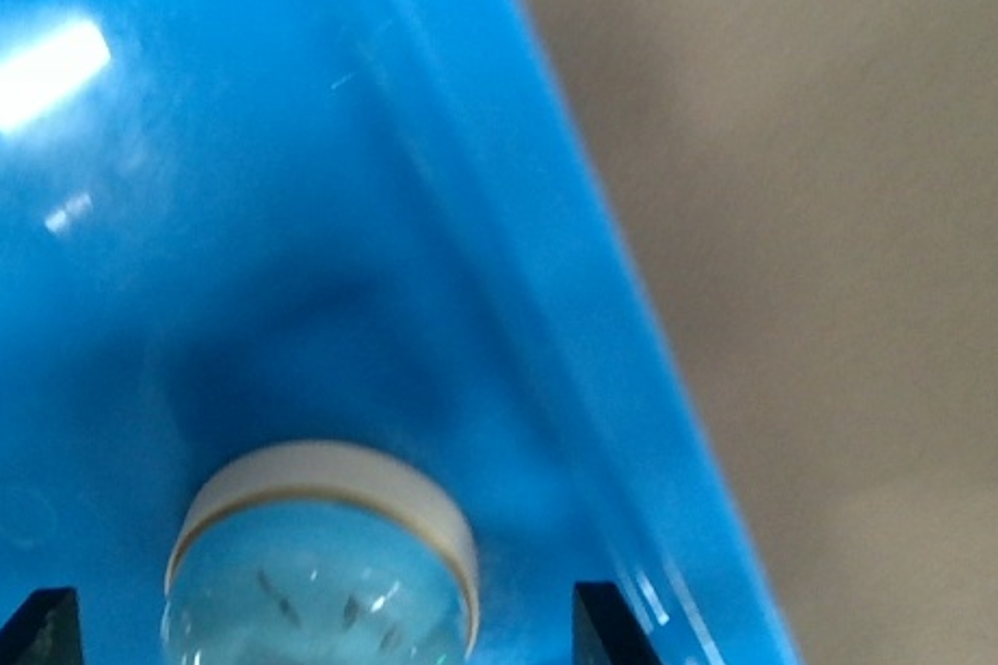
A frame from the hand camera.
1. Compared with the right side of the image, does the left side show less or more of the blue bell?
Options: less | more
more
2. Turning the image 90 degrees clockwise, in which half would the blue bell land, top or bottom?
Options: top | bottom
top
